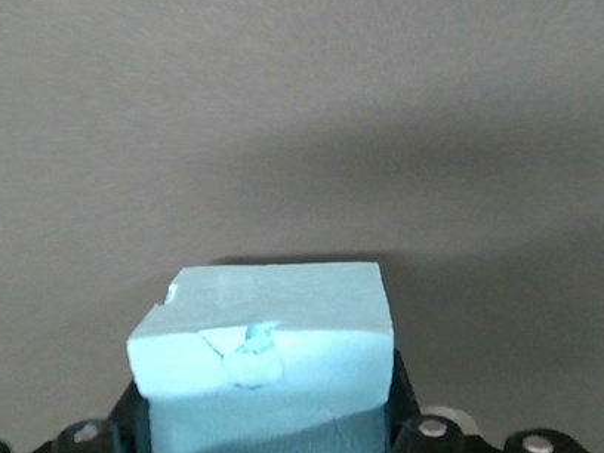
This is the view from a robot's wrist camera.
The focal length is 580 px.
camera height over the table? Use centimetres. The camera is at 19.4 cm.
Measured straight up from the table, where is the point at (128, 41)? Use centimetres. It's 0.0 cm up.
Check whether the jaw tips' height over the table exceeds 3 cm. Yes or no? yes
